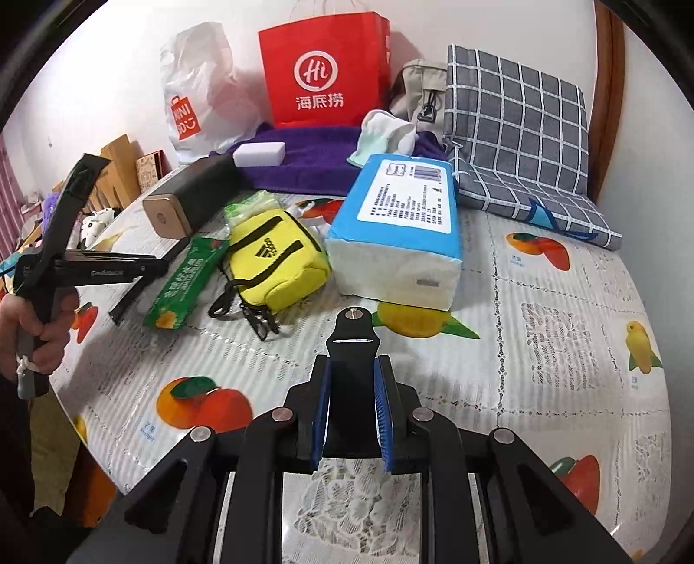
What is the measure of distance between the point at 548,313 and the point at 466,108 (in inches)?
12.22

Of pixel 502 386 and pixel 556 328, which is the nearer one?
pixel 502 386

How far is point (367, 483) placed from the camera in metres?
0.117

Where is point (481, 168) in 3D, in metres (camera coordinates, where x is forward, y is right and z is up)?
(0.338, 0.195, 0.191)

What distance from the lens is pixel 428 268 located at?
16.3cm

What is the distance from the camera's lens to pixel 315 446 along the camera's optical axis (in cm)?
6.7

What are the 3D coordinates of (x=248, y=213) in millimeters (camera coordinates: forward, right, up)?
(232, -98, 77)

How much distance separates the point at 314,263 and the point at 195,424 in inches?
5.36

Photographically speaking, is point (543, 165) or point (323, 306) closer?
point (323, 306)

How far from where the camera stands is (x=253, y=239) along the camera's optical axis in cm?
21.4

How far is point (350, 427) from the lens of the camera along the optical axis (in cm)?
10.5

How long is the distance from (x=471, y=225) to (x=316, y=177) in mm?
187

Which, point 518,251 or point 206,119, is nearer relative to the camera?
point 518,251

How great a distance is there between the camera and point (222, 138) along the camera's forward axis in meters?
0.435

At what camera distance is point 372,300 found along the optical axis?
20.1cm

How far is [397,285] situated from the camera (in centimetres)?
18.2

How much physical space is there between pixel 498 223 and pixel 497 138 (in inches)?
6.76

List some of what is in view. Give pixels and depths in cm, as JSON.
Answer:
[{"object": "green snack packet", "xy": [186, 282], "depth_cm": 20.5}, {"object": "tablecloth", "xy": [564, 347], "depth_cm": 15.9}]
